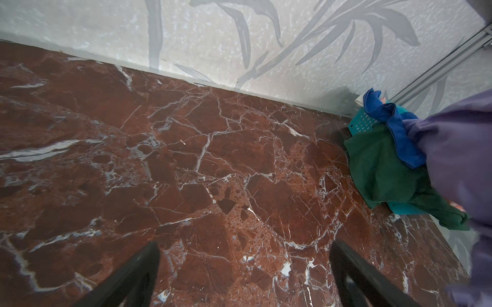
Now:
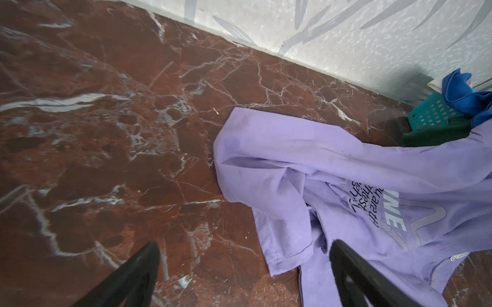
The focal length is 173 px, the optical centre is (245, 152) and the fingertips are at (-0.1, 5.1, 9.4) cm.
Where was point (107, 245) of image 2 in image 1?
[86, 274]
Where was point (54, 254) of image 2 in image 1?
[33, 291]
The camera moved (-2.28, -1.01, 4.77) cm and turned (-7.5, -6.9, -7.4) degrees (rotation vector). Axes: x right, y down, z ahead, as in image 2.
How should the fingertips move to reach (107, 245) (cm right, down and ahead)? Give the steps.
Same point in image 1: (86, 274)
Lens distortion: small
Corrected for the turn = (86, 274) rotated by (7.5, 6.9, 7.4) degrees = (119, 217)
Shift in y = 217 - 245 = -28 px
Pixels from centre = 217 - 152 = 65 px
Depth = (focal length * move down - pixels from centre * move ahead) / shift = (173 * (-1.01) - 65 * 4.77) / (-28) = (-174.73 - 310.05) / (-28) = -484.78 / (-28) = 17.3 cm
Right of the camera: about -13.9 cm
Down from the camera: about 8.7 cm
Offset = (right, down, depth) - fingertips = (-13.9, 8.7, 17.3) - (-0.1, 5.1, 9.4) = (-13.8, 3.6, 7.9) cm
Between the fingers? no
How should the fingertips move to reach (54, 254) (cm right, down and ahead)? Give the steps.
Same point in image 1: (33, 291)
Lens distortion: small
Corrected for the turn = (33, 291) rotated by (7.5, 6.9, 7.4) degrees = (80, 222)
Shift in y = 222 - 254 = -32 px
Pixels from centre = 222 - 152 = 70 px
Depth = (focal length * move down - pixels from centre * move ahead) / shift = (173 * (-1.01) - 70 * 4.77) / (-32) = (-174.73 - 333.9) / (-32) = -508.63 / (-32) = 15.9 cm
Right of the camera: about -17.7 cm
Down from the camera: about 8.8 cm
Offset = (right, down, depth) - fingertips = (-17.7, 8.8, 15.9) - (-0.1, 5.1, 9.4) = (-17.6, 3.7, 6.5) cm
Between the fingers? no
